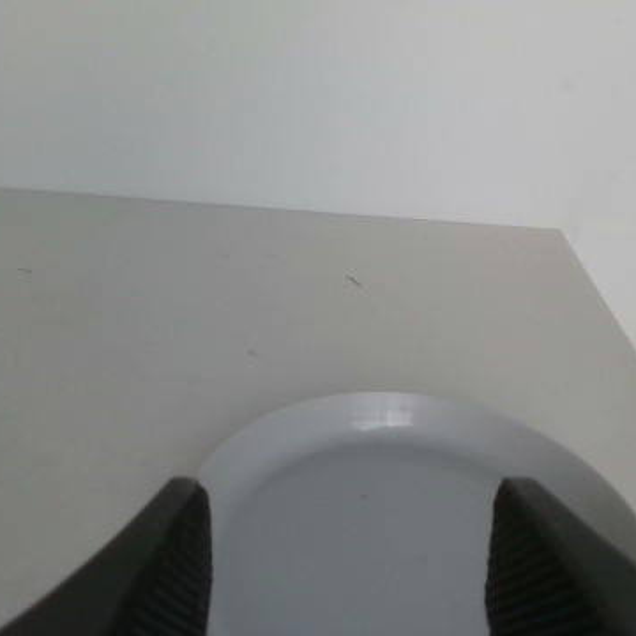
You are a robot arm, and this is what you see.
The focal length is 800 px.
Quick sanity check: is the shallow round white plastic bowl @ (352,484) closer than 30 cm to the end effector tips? yep
